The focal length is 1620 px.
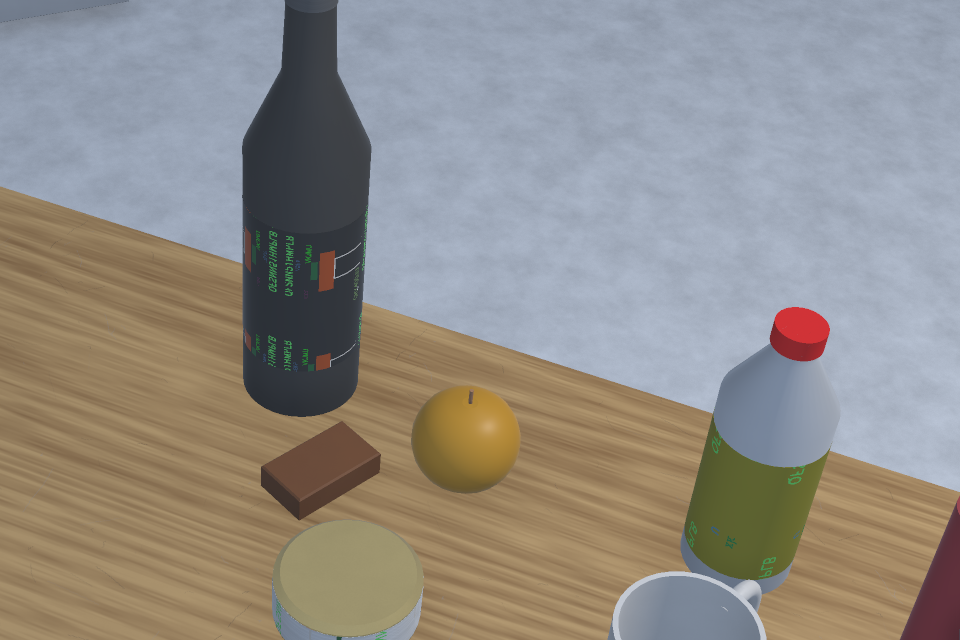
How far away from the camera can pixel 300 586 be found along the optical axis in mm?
895

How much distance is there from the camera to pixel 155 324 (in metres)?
1.101

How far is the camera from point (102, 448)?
1.009 metres

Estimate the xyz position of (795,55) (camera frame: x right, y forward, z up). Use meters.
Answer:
(0.529, 2.706, 0.443)

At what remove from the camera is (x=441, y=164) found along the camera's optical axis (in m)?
2.371

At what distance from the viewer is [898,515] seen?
102.9 cm

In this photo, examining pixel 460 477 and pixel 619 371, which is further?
pixel 619 371

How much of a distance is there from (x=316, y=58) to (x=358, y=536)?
10.71 inches

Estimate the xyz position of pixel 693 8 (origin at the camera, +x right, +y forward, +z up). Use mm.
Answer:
(370, 2796, 539)

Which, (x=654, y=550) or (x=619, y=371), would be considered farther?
(x=619, y=371)

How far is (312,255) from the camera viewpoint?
96.1 cm

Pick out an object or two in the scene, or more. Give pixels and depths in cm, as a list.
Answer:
- bottle [763, 457]: 89.2 cm
- can [347, 584]: 89.9 cm

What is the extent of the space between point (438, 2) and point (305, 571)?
76.70 inches

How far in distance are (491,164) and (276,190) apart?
4.807ft

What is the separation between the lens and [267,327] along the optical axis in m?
1.003

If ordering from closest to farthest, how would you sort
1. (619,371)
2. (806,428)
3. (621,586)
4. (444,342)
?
(806,428)
(621,586)
(444,342)
(619,371)

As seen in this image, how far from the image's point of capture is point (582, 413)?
1.073 m

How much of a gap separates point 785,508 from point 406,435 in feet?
0.839
